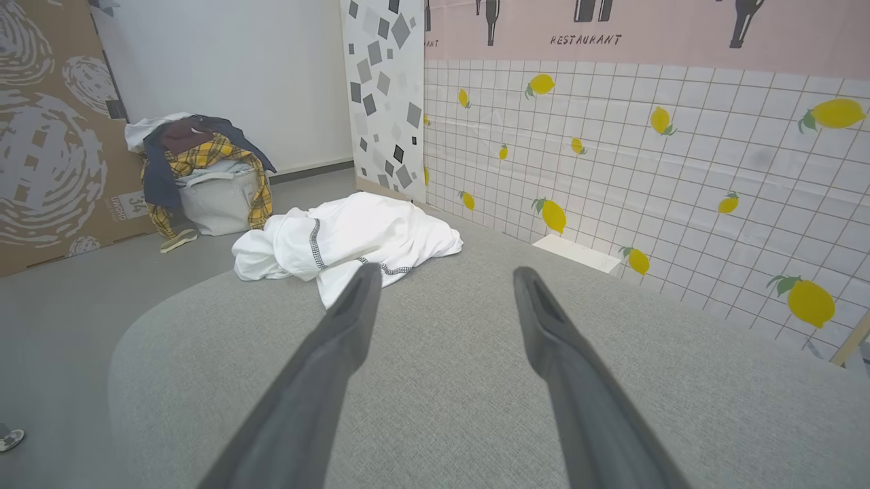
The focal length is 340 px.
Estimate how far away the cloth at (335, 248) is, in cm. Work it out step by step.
Physical span: about 25.3 cm
Edge pixels: (249, 280), (427, 215)
Span in pixels = sqrt((427 - 249)^2 + (280 - 215)^2) = 189 px
Depth = focal length * physical span / span in pixels = 340 * 25.3 / 189 = 45.5 cm
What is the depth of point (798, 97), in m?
0.578
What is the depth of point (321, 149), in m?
2.021
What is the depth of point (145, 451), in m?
0.262
